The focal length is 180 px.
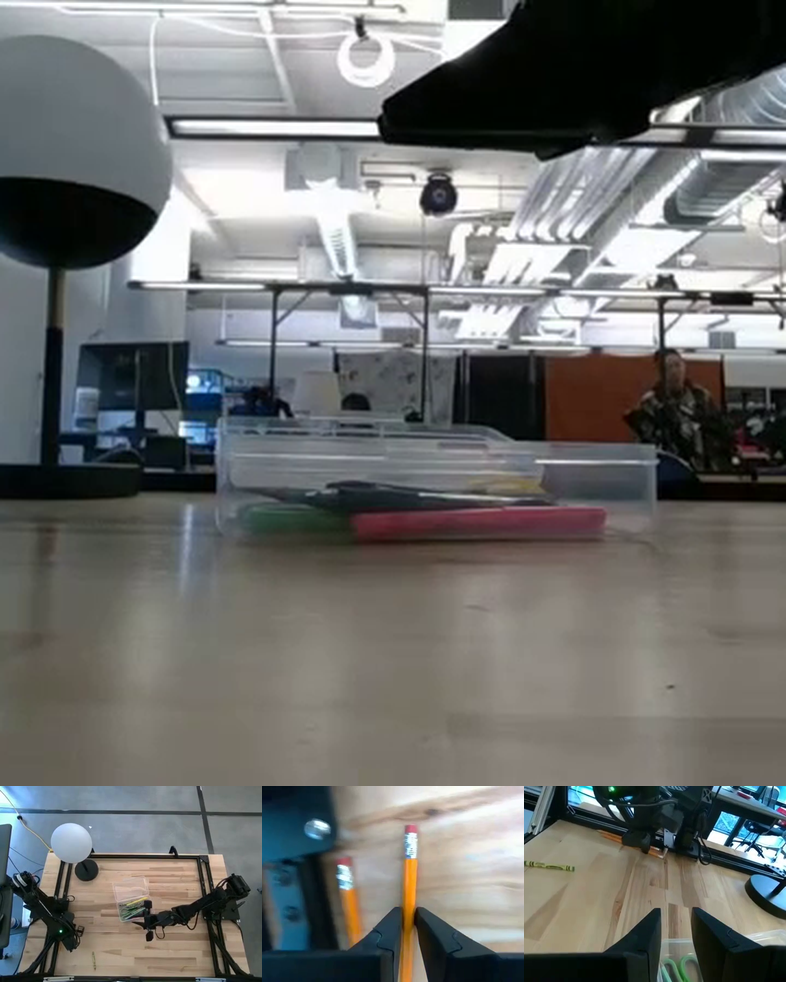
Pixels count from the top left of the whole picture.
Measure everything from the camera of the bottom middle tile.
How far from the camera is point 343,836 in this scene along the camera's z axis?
4.95 inches

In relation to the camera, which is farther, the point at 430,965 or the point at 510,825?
the point at 510,825

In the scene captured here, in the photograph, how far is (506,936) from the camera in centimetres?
11.7

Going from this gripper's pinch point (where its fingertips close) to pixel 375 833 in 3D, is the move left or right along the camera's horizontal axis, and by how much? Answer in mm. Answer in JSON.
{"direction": "left", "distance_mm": 24}

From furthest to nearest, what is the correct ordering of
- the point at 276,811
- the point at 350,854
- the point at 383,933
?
the point at 350,854
the point at 276,811
the point at 383,933

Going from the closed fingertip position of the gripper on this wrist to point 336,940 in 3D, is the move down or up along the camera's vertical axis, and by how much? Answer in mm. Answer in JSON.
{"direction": "down", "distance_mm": 23}

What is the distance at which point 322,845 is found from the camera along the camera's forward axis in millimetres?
102

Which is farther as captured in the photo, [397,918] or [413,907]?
[413,907]

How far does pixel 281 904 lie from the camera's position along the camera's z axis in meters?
0.114

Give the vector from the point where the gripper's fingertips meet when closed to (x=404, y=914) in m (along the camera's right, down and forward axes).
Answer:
(-0.004, -0.001, 0.005)

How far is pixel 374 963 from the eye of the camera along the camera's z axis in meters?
0.034

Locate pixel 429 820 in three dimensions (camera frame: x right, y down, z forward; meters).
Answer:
(0.024, -0.041, 0.115)

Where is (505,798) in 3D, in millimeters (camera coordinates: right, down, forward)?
(68, -52, 106)

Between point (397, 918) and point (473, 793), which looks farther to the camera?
point (473, 793)

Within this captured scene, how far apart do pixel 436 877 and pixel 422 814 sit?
0.140 feet

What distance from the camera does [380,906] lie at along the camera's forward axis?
0.427 ft

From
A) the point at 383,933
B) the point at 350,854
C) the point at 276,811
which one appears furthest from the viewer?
the point at 350,854

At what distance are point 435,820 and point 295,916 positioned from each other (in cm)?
10.9

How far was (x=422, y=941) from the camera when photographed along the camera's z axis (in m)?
0.089

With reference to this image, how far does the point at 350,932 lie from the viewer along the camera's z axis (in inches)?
5.12

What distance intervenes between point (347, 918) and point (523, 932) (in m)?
0.121

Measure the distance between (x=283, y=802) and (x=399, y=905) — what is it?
9.6 centimetres

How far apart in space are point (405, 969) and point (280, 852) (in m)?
0.107

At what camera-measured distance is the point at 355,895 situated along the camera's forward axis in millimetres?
131

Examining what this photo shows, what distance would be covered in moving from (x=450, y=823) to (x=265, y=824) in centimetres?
11.4

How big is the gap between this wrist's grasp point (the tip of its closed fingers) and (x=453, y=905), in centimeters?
3.3

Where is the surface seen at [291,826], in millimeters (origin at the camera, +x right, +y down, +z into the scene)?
(-59, -34, 104)
